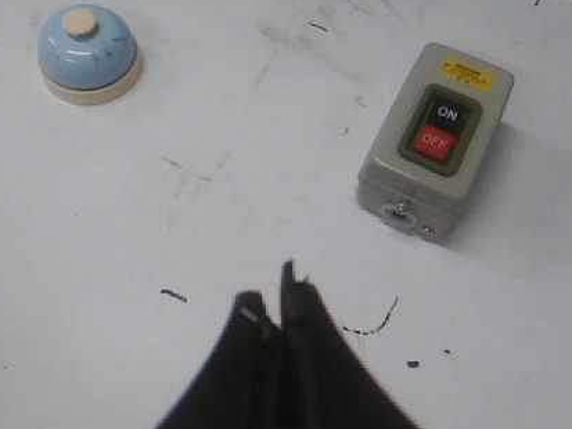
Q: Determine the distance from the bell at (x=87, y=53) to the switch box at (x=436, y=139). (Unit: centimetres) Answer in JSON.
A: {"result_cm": 20.7}
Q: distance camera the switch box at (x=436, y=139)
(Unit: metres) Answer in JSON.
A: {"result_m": 0.361}
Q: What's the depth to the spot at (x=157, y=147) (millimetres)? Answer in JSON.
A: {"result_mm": 409}
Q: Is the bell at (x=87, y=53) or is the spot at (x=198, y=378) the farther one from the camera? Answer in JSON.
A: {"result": "bell at (x=87, y=53)"}
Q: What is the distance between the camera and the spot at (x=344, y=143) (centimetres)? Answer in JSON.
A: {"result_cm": 41.9}
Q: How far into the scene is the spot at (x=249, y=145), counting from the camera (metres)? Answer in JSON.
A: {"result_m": 0.414}
